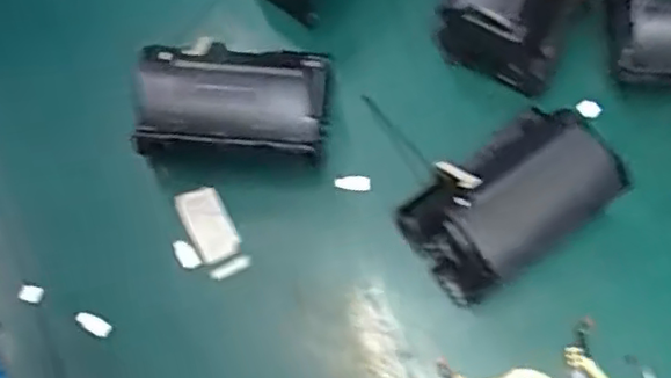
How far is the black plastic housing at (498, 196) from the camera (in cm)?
26.8
